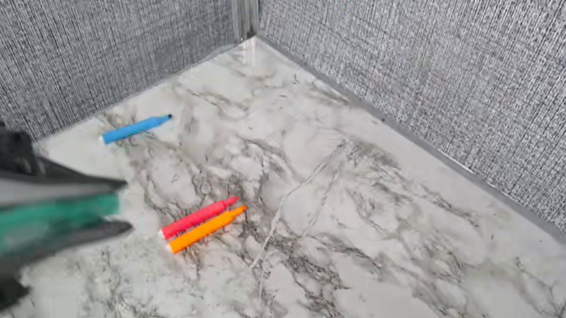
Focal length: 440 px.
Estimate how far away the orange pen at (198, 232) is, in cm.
60.0
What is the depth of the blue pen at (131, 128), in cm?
70.3
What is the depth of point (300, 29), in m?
0.886
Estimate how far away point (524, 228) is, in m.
0.634
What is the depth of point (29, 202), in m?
0.202
